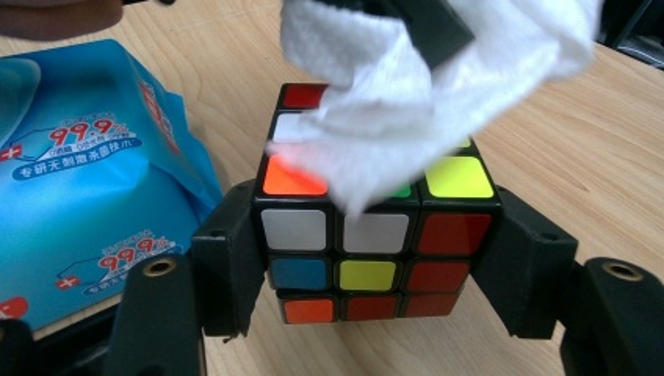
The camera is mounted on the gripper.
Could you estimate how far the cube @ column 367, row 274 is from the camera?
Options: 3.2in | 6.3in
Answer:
3.2in
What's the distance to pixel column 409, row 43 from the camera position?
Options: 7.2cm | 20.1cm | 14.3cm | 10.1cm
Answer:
7.2cm
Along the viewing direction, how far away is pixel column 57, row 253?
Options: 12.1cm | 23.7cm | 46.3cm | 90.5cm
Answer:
12.1cm
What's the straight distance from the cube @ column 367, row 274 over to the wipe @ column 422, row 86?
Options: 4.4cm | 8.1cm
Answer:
4.4cm
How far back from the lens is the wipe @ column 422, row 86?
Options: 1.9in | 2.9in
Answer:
2.9in
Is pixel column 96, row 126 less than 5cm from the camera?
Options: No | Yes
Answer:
No
